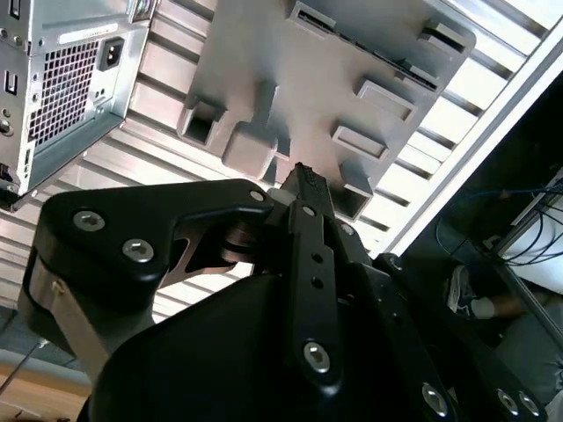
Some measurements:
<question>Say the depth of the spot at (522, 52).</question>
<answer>12.3 inches.</answer>
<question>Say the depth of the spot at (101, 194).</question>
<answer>3.4 inches.</answer>
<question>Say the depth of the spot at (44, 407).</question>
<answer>31.7 inches.</answer>
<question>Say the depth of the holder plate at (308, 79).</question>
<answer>12.7 inches.</answer>
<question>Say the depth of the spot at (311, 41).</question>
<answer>12.1 inches.</answer>
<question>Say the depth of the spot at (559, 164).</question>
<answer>41.6 inches.</answer>
